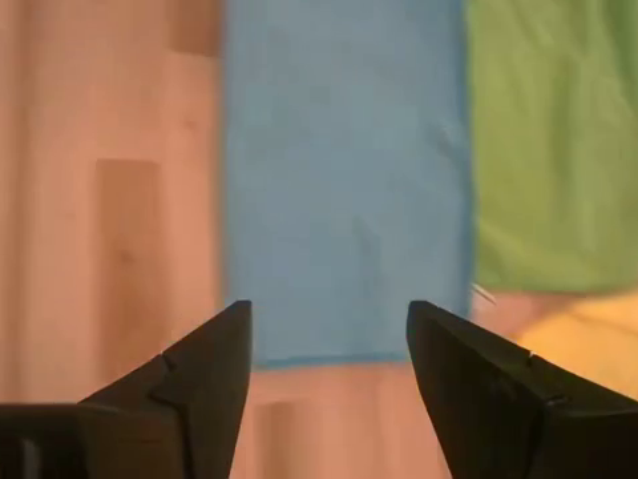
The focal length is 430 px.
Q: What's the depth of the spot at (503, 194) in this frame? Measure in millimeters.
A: 367 millimeters
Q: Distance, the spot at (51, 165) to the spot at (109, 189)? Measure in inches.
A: 1.3 inches
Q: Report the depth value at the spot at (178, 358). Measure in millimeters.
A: 71 millimeters
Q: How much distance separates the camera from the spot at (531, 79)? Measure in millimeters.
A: 403 millimeters
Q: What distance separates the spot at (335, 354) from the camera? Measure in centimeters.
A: 28.5 centimeters
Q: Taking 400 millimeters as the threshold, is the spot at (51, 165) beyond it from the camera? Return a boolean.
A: false
